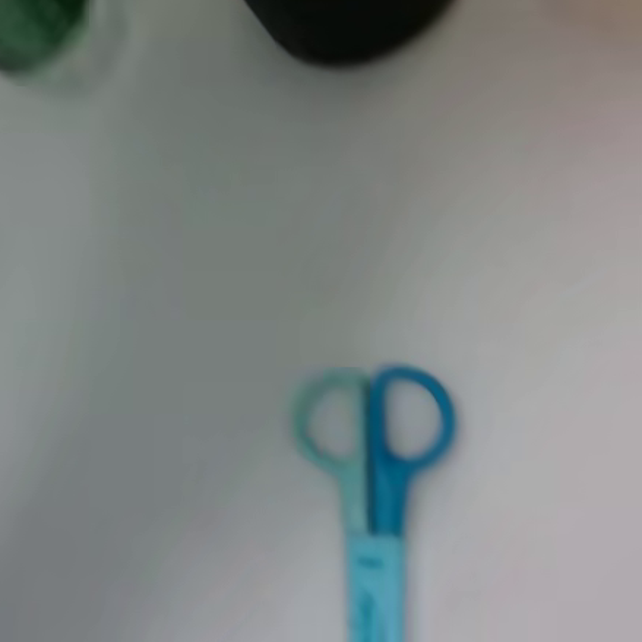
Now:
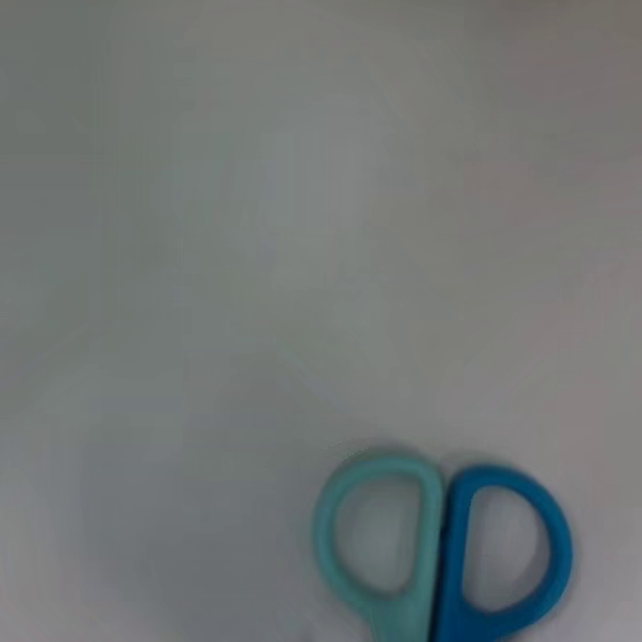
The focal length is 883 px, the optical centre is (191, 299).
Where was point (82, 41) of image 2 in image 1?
[133, 177]
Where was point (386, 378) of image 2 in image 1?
[326, 329]
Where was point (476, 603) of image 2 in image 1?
[401, 456]
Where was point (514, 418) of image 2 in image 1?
[405, 337]
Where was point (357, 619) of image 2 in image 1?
[331, 480]
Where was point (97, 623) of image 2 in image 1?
[181, 509]
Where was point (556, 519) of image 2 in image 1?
[438, 393]
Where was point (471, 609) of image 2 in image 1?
[394, 458]
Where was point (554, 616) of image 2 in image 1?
[451, 456]
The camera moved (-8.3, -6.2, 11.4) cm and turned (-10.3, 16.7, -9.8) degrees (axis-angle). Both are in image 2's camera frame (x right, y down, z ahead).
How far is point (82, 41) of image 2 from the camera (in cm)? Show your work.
Same point in image 1: (133, 177)
Lens distortion: small
With the camera's turn undone = (133, 177) rotated by (10.3, -16.7, 9.8) degrees = (-107, -37)
Parallax in x = -107 - 82 = -189 px
Pixels from centre = -107 - 191 = -298 px
Depth = (focal length × move right - pixels from centre × move ahead) / parallax = (883 × (-8.3) - (-298) × 11.4) / (-189) = (-7328.9 - (-3397.2)) / (-189) = -3931.7 / (-189) = 20.8 cm
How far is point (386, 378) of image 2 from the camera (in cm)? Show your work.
Same point in image 1: (326, 329)
Lens distortion: small
With the camera's turn undone = (326, 329) rotated by (10.3, -16.7, 9.8) degrees = (74, 170)
Parallax in x = 74 - 386 = -312 px
Pixels from centre = 74 - 191 = -117 px
Depth = (focal length × move right - pixels from centre × move ahead) / parallax = (883 × (-8.3) - (-117) × 11.4) / (-312) = (-7328.9 - (-1333.8)) / (-312) = -5995.1 / (-312) = 19.2 cm
